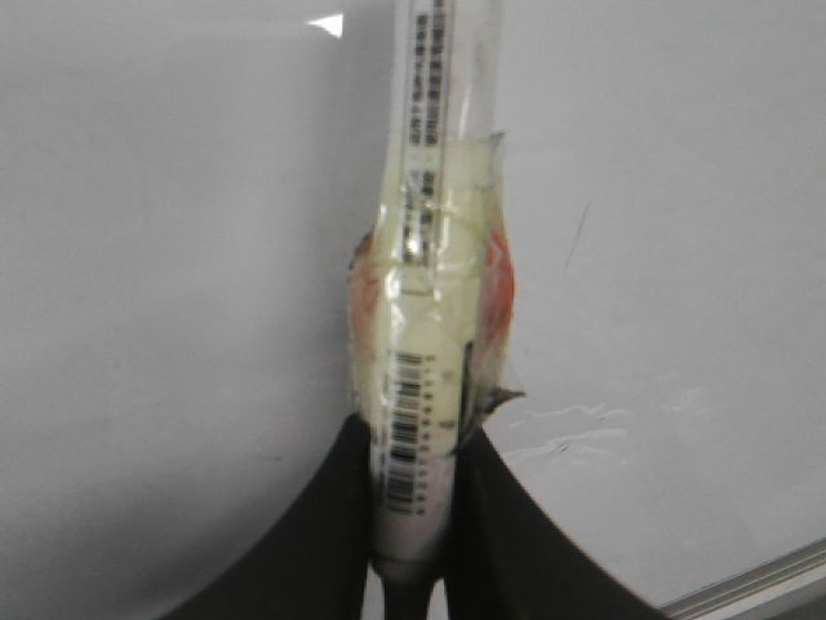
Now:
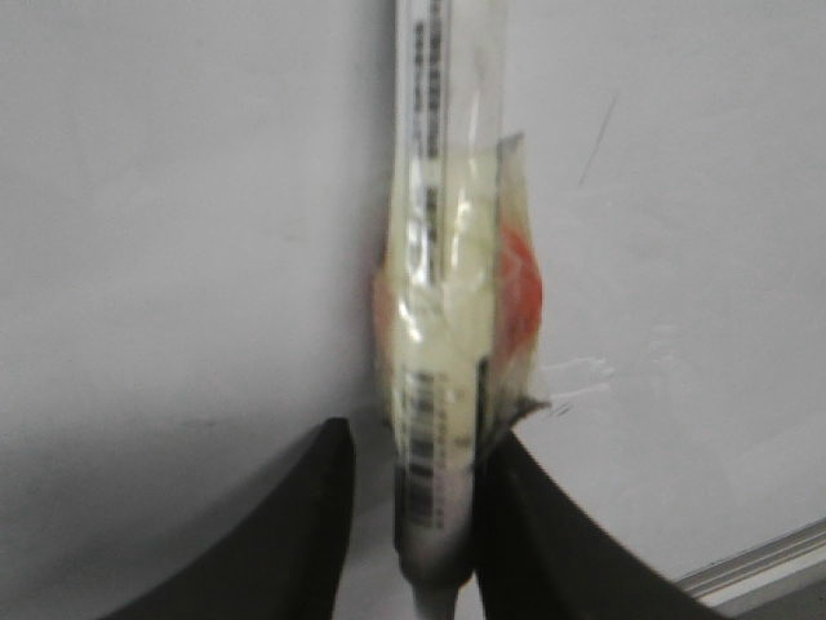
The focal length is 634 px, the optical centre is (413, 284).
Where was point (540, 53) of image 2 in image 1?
[528, 172]
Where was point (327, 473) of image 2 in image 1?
on the gripper
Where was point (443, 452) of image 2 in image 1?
moved
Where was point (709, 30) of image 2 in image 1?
[660, 147]
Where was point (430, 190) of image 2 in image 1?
moved
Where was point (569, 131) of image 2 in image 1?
[554, 227]
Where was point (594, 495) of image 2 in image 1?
[594, 524]
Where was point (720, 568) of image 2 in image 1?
[713, 592]
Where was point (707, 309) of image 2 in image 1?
[679, 363]
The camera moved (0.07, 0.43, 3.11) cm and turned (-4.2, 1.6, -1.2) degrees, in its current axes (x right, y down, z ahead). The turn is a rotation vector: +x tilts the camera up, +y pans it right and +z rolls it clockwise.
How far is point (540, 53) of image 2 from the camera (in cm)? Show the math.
In image 1: (528, 172)
Lens distortion: small
Corrected for the turn = (528, 172) rotated by (4.2, -1.6, 1.2) degrees = (514, 126)
Shift in y = 126 - 53 = 73 px
Pixels from centre = 126 - 284 = -158 px
Depth = (focal length * move down - pixels from centre * move ahead) / shift = (634 * 0.43 - (-158) * 3.11) / 73 = (272.62 - (-491.38)) / 73 = 764 / 73 = 10.5 cm
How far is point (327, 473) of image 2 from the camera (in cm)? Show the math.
In image 1: it moves with the camera, so can't triangulate
Depth: about 9.0 cm
